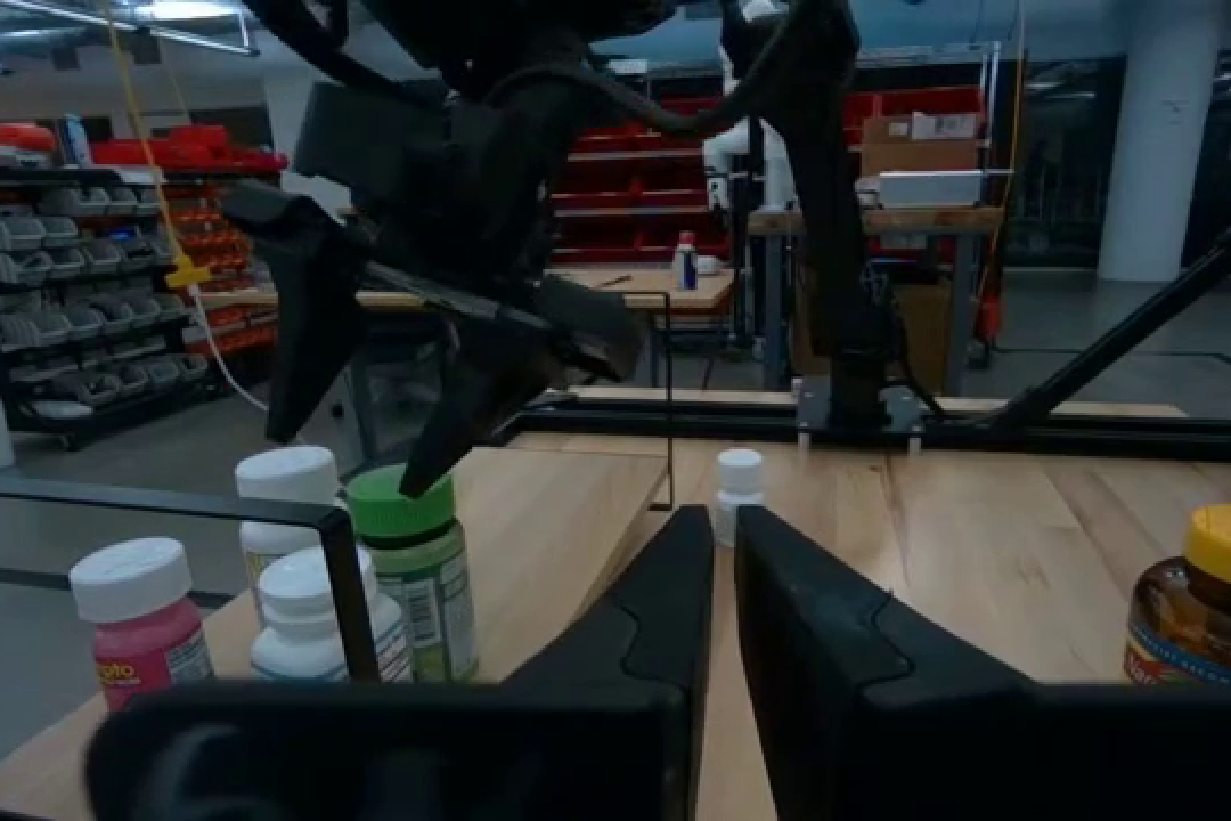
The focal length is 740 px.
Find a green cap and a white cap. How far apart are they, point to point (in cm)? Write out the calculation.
Green cap: pixel (390, 516), depth ≈ 32.3 cm
White cap: pixel (131, 578), depth ≈ 28.2 cm
Difference across the image ≈ 8.8 cm
Depth difference = 32.3 - 28.2 = 4.1 cm
Total distance = sqrt(difference across the image^2 + depth difference^2) = sqrt(8.8^2 + 4.1^2) = 9.7 cm
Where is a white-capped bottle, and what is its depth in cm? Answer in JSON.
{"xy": [739, 464], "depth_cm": 54.0}
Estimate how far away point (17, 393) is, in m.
3.373
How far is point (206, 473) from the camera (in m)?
3.073
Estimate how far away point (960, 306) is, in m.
2.450
